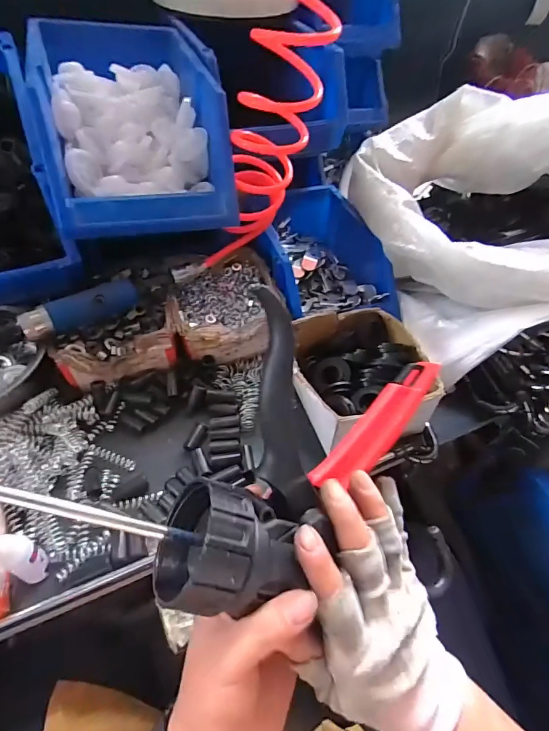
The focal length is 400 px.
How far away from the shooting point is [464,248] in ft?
1.510

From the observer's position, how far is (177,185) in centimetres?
51.2

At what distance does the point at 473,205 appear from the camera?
2.058ft

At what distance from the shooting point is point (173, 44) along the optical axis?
57.5 centimetres

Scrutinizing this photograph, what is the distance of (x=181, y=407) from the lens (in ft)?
1.566

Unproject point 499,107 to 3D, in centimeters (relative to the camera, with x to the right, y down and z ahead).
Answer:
(30.5, -35.0, 54.8)

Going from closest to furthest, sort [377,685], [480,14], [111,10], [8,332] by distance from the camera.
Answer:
[377,685], [8,332], [111,10], [480,14]

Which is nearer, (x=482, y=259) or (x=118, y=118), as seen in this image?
(x=482, y=259)

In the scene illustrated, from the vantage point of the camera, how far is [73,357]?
1.444ft

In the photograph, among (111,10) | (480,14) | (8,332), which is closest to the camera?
(8,332)

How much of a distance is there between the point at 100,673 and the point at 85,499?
0.455 m

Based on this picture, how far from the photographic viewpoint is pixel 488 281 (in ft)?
1.543

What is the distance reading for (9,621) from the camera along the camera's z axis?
1.140 ft

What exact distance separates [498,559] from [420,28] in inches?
49.98

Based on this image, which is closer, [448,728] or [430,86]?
[448,728]

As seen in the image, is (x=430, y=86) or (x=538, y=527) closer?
(x=538, y=527)

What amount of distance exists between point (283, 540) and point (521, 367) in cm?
38.2

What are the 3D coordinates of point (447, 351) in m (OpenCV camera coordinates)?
(0.213, -0.017, 0.498)

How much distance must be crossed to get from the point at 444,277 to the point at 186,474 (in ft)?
1.248

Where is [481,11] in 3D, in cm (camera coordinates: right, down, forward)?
(52.4, -89.7, 102.5)

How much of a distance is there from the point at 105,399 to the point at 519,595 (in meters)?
0.647

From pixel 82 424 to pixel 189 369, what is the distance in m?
0.134

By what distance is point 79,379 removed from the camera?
467 mm
